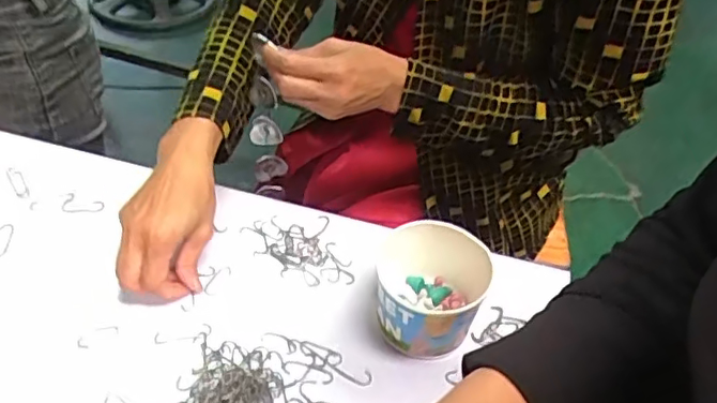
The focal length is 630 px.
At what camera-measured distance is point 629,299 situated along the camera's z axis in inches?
12.47

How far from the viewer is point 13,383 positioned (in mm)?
479

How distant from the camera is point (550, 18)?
1.917 ft

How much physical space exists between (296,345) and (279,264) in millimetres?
91

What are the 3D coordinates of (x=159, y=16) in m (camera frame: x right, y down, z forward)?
(-0.838, -0.779, 2.681)

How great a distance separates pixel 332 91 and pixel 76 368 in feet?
1.005

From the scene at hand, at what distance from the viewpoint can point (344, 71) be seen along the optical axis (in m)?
0.553

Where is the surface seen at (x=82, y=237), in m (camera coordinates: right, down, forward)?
(-0.259, 0.034, 0.598)

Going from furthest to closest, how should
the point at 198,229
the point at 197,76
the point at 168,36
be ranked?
the point at 168,36 → the point at 197,76 → the point at 198,229

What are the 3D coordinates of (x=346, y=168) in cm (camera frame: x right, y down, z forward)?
(-1.5, -4.0, 77.1)

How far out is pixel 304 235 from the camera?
620 millimetres

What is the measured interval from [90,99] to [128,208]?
0.483m

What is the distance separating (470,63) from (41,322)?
0.452 metres

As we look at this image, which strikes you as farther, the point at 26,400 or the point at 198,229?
the point at 198,229

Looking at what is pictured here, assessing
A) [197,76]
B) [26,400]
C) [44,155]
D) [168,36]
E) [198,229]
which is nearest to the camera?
[26,400]

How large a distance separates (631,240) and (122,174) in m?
0.498

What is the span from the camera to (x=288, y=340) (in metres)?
0.528

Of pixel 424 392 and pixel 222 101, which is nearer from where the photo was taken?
pixel 424 392

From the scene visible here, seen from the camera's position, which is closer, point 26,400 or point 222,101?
point 26,400

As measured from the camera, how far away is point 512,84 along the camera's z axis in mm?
617

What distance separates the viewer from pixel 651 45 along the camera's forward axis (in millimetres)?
560

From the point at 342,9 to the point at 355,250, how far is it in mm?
298

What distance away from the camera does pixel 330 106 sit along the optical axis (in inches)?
22.48
